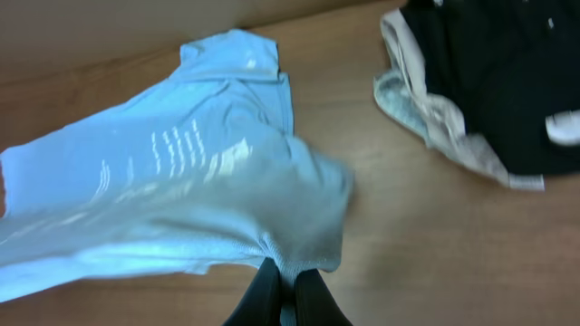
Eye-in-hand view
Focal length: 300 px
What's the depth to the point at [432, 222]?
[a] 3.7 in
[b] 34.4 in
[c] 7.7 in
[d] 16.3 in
[d] 16.3 in
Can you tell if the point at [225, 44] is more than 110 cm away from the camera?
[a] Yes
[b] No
[b] No
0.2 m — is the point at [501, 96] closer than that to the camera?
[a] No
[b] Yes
[a] No
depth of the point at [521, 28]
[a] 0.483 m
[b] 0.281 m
[b] 0.281 m
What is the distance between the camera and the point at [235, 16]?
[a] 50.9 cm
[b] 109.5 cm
[a] 50.9 cm
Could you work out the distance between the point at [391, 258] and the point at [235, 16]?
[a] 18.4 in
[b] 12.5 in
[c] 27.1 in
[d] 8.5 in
[a] 18.4 in
